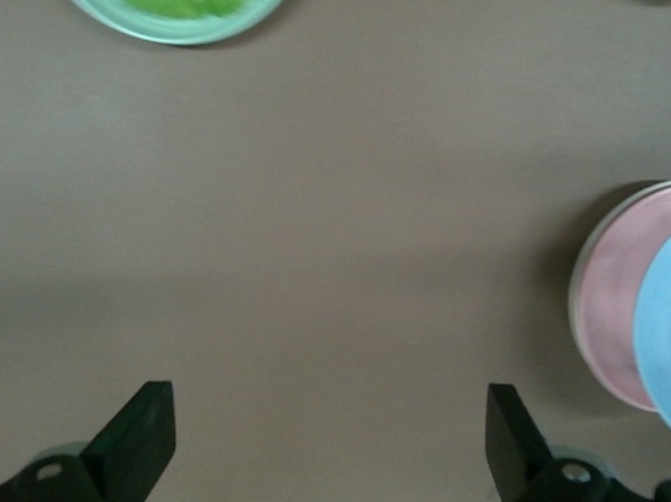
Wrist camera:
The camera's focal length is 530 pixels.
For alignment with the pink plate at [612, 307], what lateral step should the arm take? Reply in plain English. Lining my fingers up with the pink plate takes a sideways move of 221 millimeters to the right.
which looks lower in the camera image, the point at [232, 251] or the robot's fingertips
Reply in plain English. In the camera image, the robot's fingertips appear lower than the point at [232, 251].
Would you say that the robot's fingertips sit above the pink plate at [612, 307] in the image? No.
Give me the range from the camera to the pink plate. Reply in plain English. The pink plate is at a depth of 447 millimeters.
